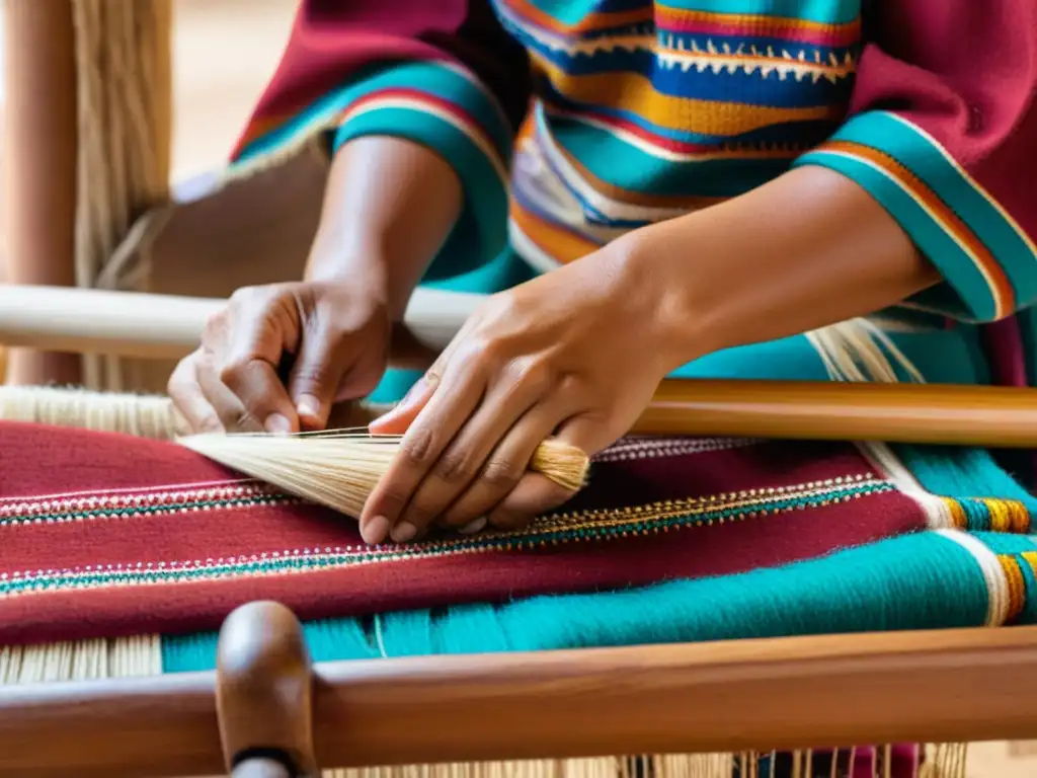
| the skein of wool distance to camera (inches) | 30.1 |
| the skein of wool length estimate (inches) | 7.1 |
